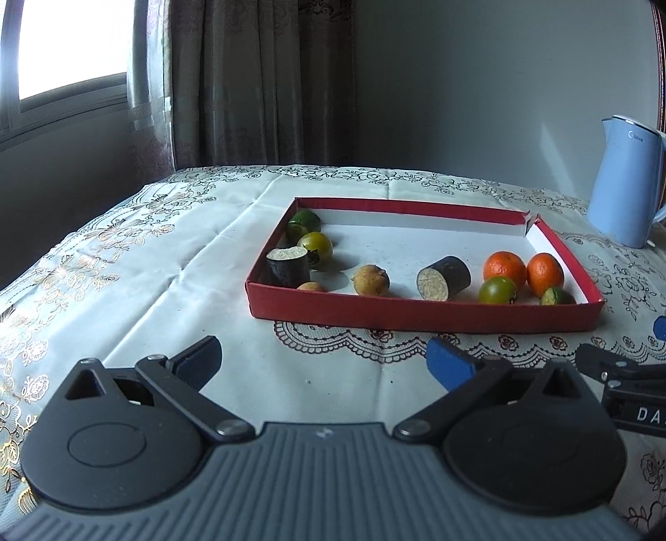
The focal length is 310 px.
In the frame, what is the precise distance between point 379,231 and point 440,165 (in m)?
0.936

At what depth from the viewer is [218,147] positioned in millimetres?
741

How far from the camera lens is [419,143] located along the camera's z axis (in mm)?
1150

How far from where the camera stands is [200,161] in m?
0.744

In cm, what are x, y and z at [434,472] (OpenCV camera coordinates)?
(2.1, 3.9, 4.6)

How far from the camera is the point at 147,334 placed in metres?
0.220

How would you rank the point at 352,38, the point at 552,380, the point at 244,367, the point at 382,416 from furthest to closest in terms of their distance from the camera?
1. the point at 352,38
2. the point at 244,367
3. the point at 382,416
4. the point at 552,380

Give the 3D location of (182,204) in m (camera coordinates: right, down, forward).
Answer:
(-0.238, -0.100, 0.476)

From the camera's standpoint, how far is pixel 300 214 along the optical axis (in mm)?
338

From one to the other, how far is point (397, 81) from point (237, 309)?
1202 millimetres

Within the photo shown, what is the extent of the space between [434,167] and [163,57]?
1.034 meters

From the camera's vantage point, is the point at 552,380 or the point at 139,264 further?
the point at 139,264

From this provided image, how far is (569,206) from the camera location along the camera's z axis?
1.612 feet

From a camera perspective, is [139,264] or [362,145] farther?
[362,145]

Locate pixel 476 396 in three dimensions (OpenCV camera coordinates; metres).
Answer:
(0.040, 0.035, 0.069)

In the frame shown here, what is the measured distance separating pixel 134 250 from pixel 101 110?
61.1 centimetres

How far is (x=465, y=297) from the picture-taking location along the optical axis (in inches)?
10.19

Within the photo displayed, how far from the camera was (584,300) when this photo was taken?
222 millimetres

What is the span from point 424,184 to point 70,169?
0.866 m

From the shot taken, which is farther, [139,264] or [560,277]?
[139,264]

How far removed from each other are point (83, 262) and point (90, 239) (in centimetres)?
7.1

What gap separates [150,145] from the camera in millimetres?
678

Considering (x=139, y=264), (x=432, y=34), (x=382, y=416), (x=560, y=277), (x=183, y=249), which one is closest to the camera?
(x=382, y=416)
